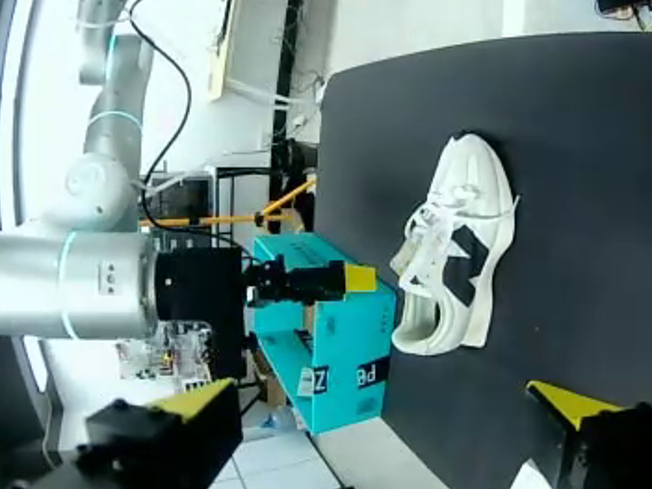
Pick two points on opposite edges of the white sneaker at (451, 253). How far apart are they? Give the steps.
True span ≈ 27.7 cm
Edge pixels: (425, 354), (482, 138)
Span in the image = √((482 - 425)² + (354 - 138)²) = 223 px
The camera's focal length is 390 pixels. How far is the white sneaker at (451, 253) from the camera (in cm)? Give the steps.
Distance = focal length × true span / span in the image = 390 × 27.7 / 223 = 48.4 cm
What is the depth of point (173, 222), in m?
2.469
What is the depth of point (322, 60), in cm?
270.1
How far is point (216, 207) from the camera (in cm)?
273.3
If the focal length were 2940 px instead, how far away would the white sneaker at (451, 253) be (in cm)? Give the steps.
Distance = focal length × true span / span in the image = 2940 × 27.7 / 223 = 365.2 cm
